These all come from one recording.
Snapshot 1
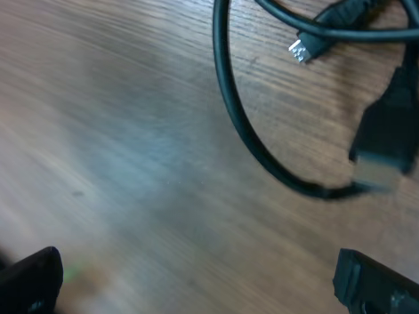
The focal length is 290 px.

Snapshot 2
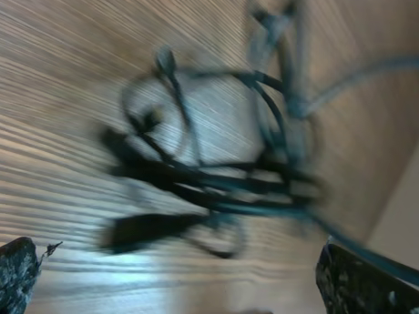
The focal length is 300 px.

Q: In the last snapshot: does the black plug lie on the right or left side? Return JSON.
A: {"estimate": "left"}
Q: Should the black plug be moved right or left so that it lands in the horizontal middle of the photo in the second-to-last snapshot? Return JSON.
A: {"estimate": "left"}
